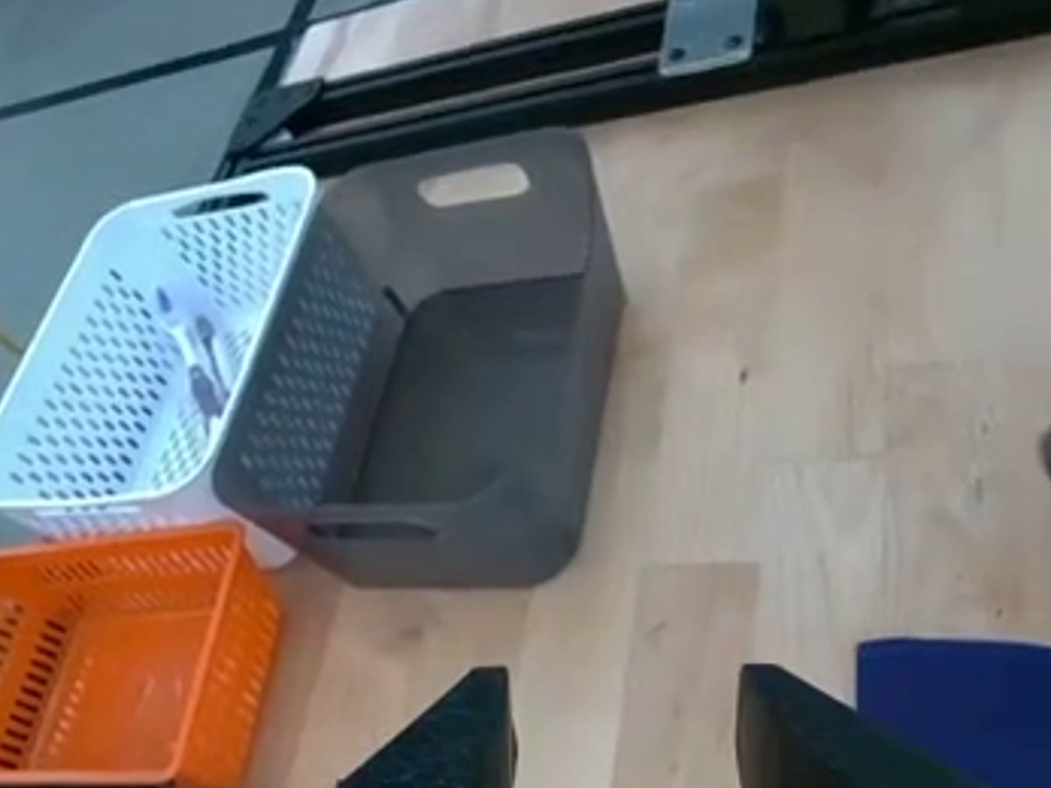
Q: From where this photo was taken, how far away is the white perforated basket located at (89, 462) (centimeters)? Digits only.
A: 51
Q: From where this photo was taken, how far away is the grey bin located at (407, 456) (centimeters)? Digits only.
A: 47
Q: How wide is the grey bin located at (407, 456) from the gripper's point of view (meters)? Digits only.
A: 0.15
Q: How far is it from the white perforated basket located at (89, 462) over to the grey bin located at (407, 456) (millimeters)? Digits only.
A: 174
